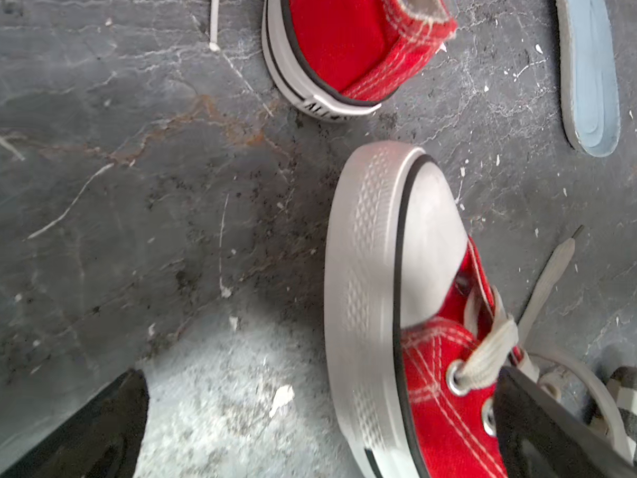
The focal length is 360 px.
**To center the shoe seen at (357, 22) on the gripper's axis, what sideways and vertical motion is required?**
Roughly 0.5 inches right and 3.3 inches up.

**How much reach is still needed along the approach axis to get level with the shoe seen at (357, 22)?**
Estimated 2.5 inches.

